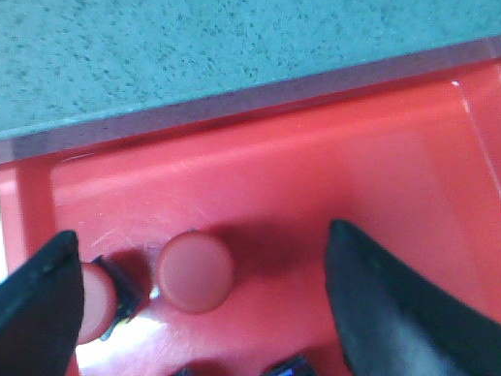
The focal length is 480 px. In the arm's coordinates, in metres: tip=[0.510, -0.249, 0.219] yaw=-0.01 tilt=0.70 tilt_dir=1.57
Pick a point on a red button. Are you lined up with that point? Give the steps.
Red button: at (196, 273)
Where the gripper would land if it went straight down: (214, 283)
Offset right in the picture ≈ -0.008 m
Offset up in the picture ≈ 0.004 m
Picture right, in the arm's axes = (cos(yaw), sin(yaw)) = (cos(-0.01), sin(-0.01)) = (1.000, -0.010)
Picture up, in the arm's axes = (-sin(yaw), cos(yaw)) = (0.010, 1.000)
Move = offset right · picture right + offset up · picture up = -0.008 · (1.000, -0.010) + 0.004 · (0.010, 1.000) = (-0.008, 0.004) m
Goal = tip + move = (0.510, -0.249) + (-0.008, 0.004) = (0.502, -0.245) m
Distance to move = √((-0.008)² + 0.004²) = 0.009 m
Lined up (within 0.02 m)? 0.009 < 0.02, so yes
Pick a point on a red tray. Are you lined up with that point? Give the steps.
Red tray: at (357, 164)
Where the gripper would land if it went straight down: (214, 283)
Offset right in the picture ≈ 0.095 m
Offset up in the picture ≈ 0.075 m
Picture right, in the arm's axes = (cos(yaw), sin(yaw)) = (cos(-0.01), sin(-0.01)) = (1.000, -0.010)
Picture up, in the arm's axes = (-sin(yaw), cos(yaw)) = (0.010, 1.000)
Move = offset right · picture right + offset up · picture up = 0.095 · (1.000, -0.010) + 0.075 · (0.010, 1.000) = (0.096, 0.074) m
Goal = tip + move = (0.510, -0.249) + (0.096, 0.074) = (0.606, -0.175) m
Distance to move = √(0.096² + 0.074²) = 0.121 m
Lined up (within 0.02 m)? 0.121 ≥ 0.02, so no
